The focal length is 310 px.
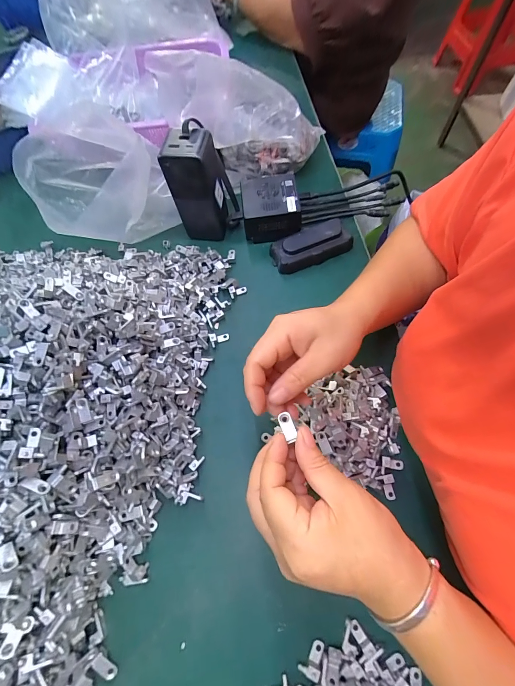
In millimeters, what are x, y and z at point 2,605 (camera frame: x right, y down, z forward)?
(-188, 194, 227)

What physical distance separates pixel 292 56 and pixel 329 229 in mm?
408

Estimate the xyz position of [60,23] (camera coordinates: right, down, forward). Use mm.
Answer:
(-352, -573, 549)

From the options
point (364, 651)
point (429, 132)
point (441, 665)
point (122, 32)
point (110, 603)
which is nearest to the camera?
point (441, 665)

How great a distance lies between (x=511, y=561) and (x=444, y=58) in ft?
6.287

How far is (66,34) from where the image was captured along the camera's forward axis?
565mm

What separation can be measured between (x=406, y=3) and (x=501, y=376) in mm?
804

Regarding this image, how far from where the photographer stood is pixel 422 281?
30.6cm

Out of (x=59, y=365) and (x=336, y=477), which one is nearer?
(x=336, y=477)

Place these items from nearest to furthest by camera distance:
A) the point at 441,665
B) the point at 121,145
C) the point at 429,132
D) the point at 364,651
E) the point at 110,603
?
the point at 441,665, the point at 364,651, the point at 110,603, the point at 121,145, the point at 429,132

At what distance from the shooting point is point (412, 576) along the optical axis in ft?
0.563

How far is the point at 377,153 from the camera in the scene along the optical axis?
0.851 m

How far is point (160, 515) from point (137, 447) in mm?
81

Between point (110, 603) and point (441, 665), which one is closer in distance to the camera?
point (441, 665)

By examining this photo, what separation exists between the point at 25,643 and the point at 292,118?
0.605 metres

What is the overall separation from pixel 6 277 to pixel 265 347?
1.362 ft

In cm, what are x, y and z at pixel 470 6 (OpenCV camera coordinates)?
(85.5, -135.0, 122.9)

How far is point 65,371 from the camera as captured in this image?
0.275 meters

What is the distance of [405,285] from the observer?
0.302 meters

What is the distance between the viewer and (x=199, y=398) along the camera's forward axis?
0.353 m

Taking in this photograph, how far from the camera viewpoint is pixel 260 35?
574 mm

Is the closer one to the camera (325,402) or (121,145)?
(325,402)

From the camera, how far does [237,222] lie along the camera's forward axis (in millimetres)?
441
